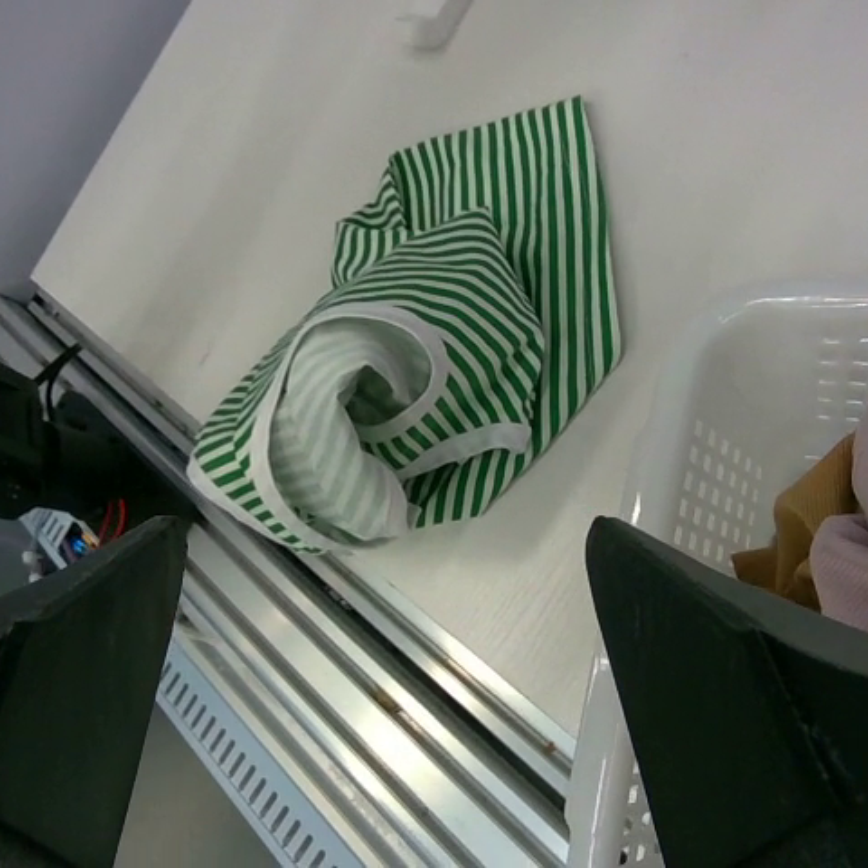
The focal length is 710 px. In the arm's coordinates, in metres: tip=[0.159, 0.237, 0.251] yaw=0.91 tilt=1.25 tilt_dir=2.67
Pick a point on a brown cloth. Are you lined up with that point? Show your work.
Brown cloth: at (776, 568)
Going straight down, the gripper lands at: (639, 617)
Gap right in the picture ≈ 0.065 m
Gap up in the picture ≈ 0.010 m
Picture right, in the arm's axes = (cos(yaw), sin(yaw)) = (cos(0.91), sin(0.91)) = (0.614, 0.790)
Picture up, in the arm's axes = (-sin(yaw), cos(yaw)) = (-0.790, 0.614)
Move = gap right * picture right + gap up * picture up = 0.065 * (0.614, 0.790) + 0.010 * (-0.790, 0.614) = (0.032, 0.057) m
New position = tip + move = (0.159, 0.237) + (0.032, 0.057) = (0.191, 0.294) m
Length of the move = sqrt(0.032^2 + 0.057^2) = 0.065 m
Lined up (within 0.02 m)? 0.065 >= 0.02, so no
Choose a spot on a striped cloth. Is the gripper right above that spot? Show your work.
Striped cloth: at (411, 257)
Going straight down, the gripper lands at: (639, 617)
Gap right in the picture ≈ -0.073 m
Gap up in the picture ≈ 0.177 m
Picture right, in the arm's axes = (cos(yaw), sin(yaw)) = (cos(0.91), sin(0.91)) = (0.614, 0.790)
Picture up, in the arm's axes = (-sin(yaw), cos(yaw)) = (-0.790, 0.614)
Move = gap right * picture right + gap up * picture up = -0.073 * (0.614, 0.790) + 0.177 * (-0.790, 0.614) = (-0.185, 0.051) m
New position = tip + move = (0.159, 0.237) + (-0.185, 0.051) = (-0.026, 0.288) m
Length of the move = sqrt((-0.185)^2 + 0.051^2) = 0.192 m
Lined up (within 0.02 m)? 0.192 >= 0.02, so no
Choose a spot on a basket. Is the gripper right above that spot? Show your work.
Basket: at (773, 375)
Going straight down, the gripper lands at: (639, 617)
Gap right in the picture ≈ 0.076 m
Gap up in the picture ≈ 0.081 m
Picture right, in the arm's axes = (cos(yaw), sin(yaw)) = (cos(0.91), sin(0.91)) = (0.614, 0.790)
Picture up, in the arm's axes = (-sin(yaw), cos(yaw)) = (-0.790, 0.614)
Move = gap right * picture right + gap up * picture up = 0.076 * (0.614, 0.790) + 0.081 * (-0.790, 0.614) = (-0.017, 0.110) m
New position = tip + move = (0.159, 0.237) + (-0.017, 0.110) = (0.142, 0.347) m
Length of the move = sqrt((-0.017)^2 + 0.110^2) = 0.111 m
Lined up (within 0.02 m)? 0.111 >= 0.02, so no
